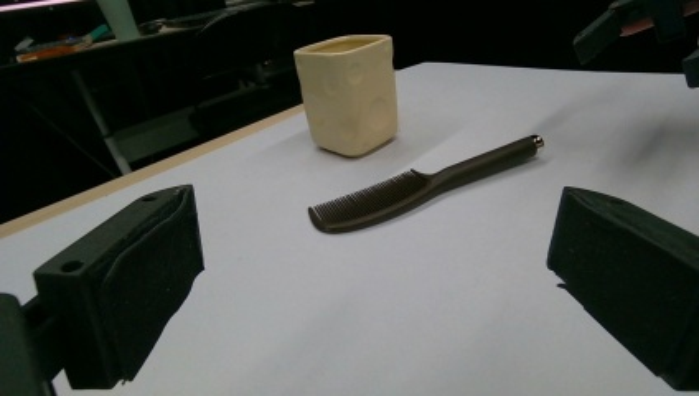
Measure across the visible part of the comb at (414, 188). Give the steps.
Real size ~ 21.8 cm
Opposite edges: (314, 225), (543, 141)
Apparent size = sqrt((543 - 314)**2 + (225 - 141)**2) = 244 px
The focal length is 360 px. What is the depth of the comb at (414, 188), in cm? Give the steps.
Distance = focal length * real size / apparent size = 360 * 21.8 / 244 = 32.2 cm
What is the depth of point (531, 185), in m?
0.302
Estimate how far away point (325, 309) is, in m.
0.219
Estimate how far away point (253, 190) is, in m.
0.361
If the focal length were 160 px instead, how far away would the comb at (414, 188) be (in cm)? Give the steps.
Distance = focal length * real size / apparent size = 160 * 21.8 / 244 = 14.3 cm
